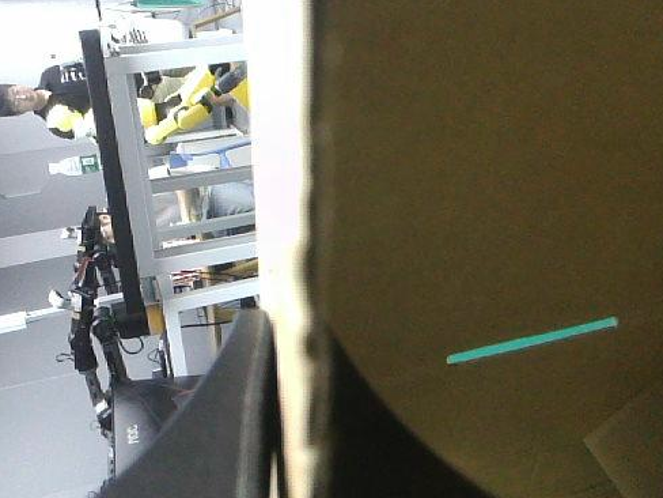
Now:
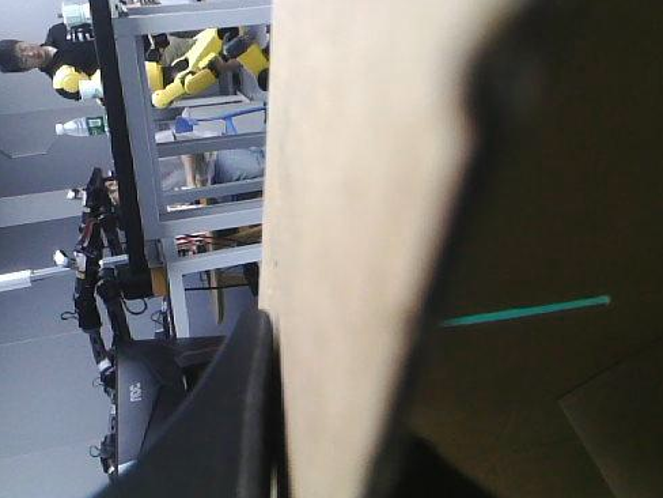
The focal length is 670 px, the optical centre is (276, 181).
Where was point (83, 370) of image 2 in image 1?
[80, 413]
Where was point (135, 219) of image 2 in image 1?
[130, 257]
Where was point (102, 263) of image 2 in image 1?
[97, 302]
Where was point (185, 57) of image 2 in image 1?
[178, 94]
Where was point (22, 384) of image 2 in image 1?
[18, 429]
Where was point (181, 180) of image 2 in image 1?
[176, 215]
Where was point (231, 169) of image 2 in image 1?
[226, 203]
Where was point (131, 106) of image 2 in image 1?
[124, 144]
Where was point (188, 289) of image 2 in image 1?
[185, 326]
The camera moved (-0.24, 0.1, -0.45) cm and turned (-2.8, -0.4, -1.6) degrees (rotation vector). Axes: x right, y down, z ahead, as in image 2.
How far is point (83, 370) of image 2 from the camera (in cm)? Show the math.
Same point in image 1: (80, 413)
Lens distortion: small
Without the rotation = (80, 413) rotated by (2.8, 0.4, 1.6) degrees = (82, 371)
Parallax in x = 82 - 83 = -1 px, too small to triangulate
Depth: about 364.7 cm
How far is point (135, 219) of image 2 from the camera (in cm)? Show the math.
Same point in image 1: (130, 257)
Lens distortion: small
Without the rotation = (130, 257) rotated by (2.8, 0.4, 1.6) degrees = (134, 220)
Parallax in x = 134 - 135 = -1 px, too small to triangulate
Depth: about 189.1 cm
